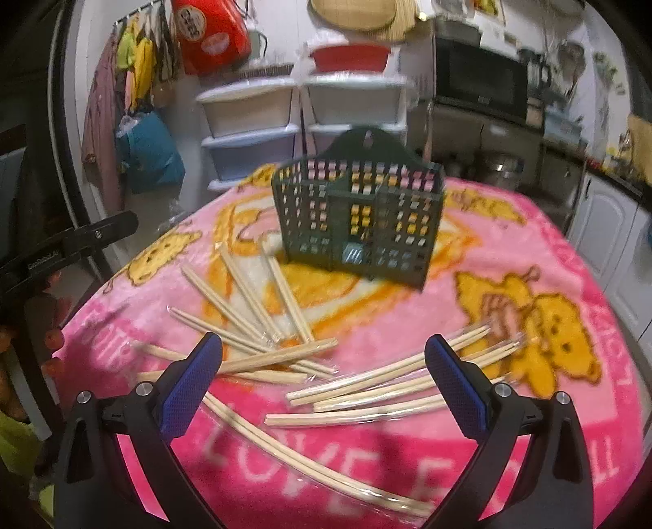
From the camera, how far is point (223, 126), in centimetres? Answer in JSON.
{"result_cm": 69.4}

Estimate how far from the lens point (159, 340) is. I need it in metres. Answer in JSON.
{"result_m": 0.214}

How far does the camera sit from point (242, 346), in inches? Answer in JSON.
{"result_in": 8.3}

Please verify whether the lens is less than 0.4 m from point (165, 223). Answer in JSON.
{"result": false}

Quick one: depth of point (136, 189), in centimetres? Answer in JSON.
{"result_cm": 89.4}

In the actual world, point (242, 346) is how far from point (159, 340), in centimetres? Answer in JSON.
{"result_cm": 9.9}

